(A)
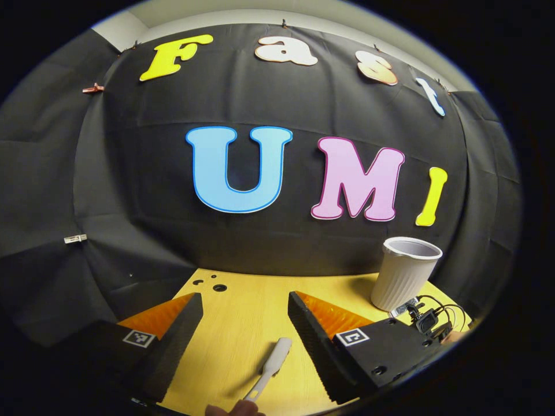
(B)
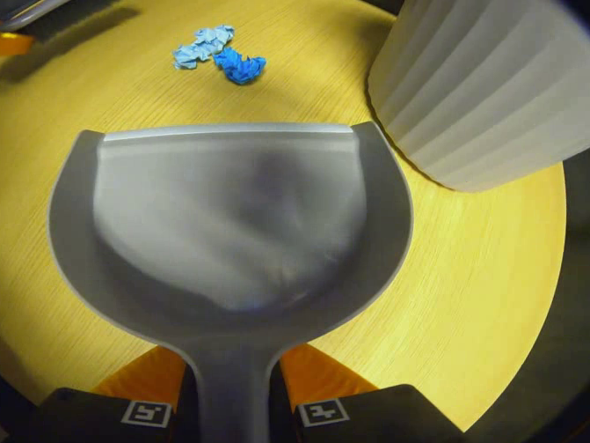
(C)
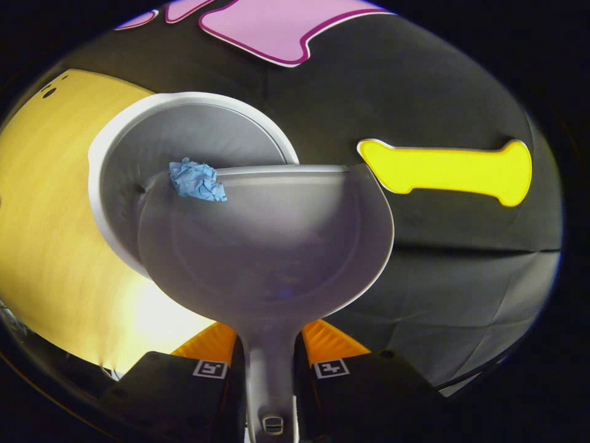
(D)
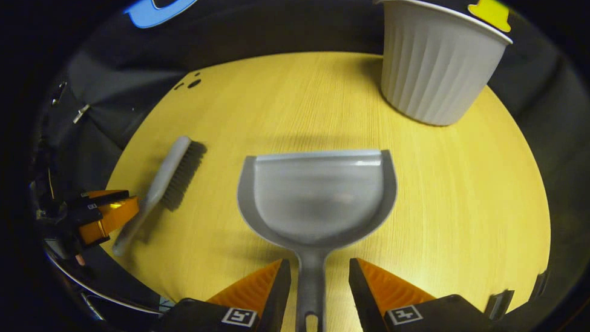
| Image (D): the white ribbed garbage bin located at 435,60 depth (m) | 0.136 |
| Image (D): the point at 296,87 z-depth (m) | 0.325 |
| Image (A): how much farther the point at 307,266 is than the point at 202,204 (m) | 0.132 |
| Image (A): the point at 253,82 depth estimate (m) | 0.456 |
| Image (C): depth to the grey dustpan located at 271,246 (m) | 0.170 |
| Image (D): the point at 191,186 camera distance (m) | 0.242 |
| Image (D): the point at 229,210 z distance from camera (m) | 0.212 |
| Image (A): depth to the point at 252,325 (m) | 0.439 |
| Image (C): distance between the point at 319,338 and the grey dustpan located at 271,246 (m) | 0.098 |
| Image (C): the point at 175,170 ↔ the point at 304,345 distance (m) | 0.194 |
